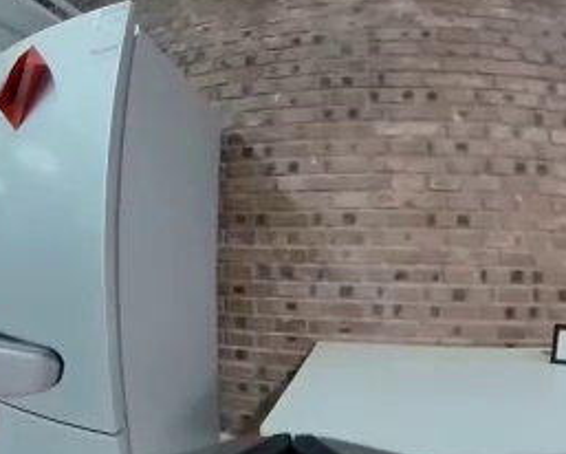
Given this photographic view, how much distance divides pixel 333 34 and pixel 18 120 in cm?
100.7

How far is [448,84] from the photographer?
40.24 inches

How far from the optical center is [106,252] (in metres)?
0.549

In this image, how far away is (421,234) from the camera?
3.280 ft

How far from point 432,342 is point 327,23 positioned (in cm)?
116.7

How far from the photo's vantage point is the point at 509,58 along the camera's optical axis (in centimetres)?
98.2

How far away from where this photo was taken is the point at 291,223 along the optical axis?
109.4 cm

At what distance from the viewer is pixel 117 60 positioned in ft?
1.866

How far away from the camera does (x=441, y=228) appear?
988 millimetres

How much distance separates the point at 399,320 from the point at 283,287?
395 mm

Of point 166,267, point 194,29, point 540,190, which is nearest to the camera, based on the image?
point 166,267

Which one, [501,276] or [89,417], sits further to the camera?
[501,276]

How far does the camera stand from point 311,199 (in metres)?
1.087

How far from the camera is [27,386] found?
0.466ft

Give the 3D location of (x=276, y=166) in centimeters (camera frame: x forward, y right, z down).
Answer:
(112.3, -2.3, -20.5)

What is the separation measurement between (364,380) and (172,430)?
49.8 cm

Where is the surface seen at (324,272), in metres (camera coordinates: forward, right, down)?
(1.057, 0.135, 0.145)

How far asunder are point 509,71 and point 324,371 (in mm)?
1148

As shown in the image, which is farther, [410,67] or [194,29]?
[194,29]

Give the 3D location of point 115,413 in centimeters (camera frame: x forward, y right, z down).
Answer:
(52.6, -31.8, 33.8)

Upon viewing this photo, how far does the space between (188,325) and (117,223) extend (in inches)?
15.30

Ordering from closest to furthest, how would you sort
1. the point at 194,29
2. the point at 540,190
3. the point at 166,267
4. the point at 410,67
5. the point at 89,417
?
1. the point at 89,417
2. the point at 166,267
3. the point at 540,190
4. the point at 410,67
5. the point at 194,29
